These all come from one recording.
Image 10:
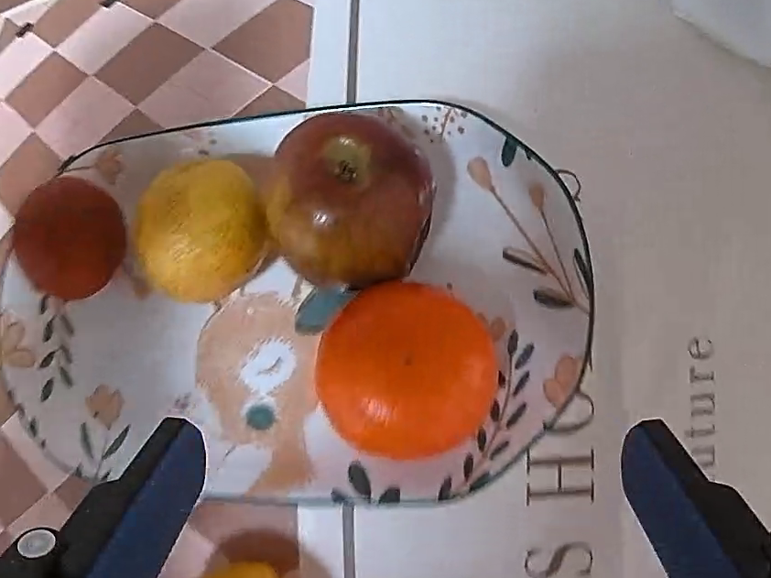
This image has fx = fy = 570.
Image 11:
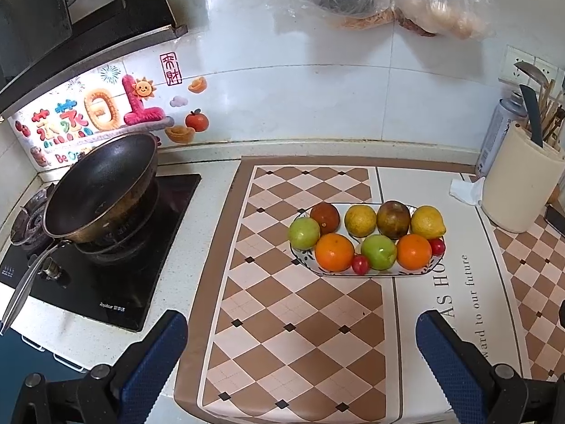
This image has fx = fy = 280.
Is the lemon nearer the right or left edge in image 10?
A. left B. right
A

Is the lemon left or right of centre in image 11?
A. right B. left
A

